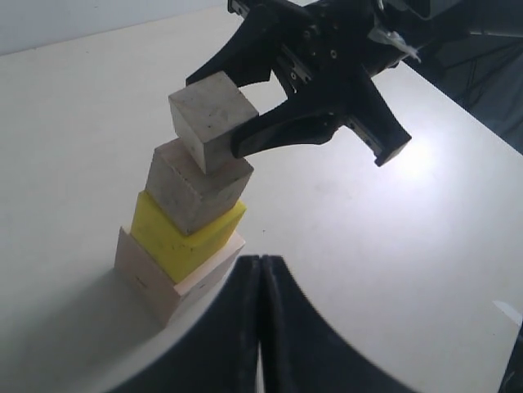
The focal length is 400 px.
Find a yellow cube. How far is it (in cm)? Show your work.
Pixel: (178, 253)
Edges: (131, 233), (224, 243)
Size in the image = √((224 - 131)² + (243 - 233)²) = 94 px
Real size ≈ 7.7 cm
Distance = focal length · real size / size in the image = 400 · 7.7 / 94 = 32.8 cm
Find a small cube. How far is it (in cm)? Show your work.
Pixel: (211, 106)
Edges: (183, 140), (245, 97)
Size in the image = √((245 - 183)² + (140 - 97)²) = 75 px
Real size ≈ 4.6 cm
Distance = focal length · real size / size in the image = 400 · 4.6 / 75 = 24.5 cm
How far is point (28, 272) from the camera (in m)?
0.37
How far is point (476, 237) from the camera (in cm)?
60.4
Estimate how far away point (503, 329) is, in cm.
51.6
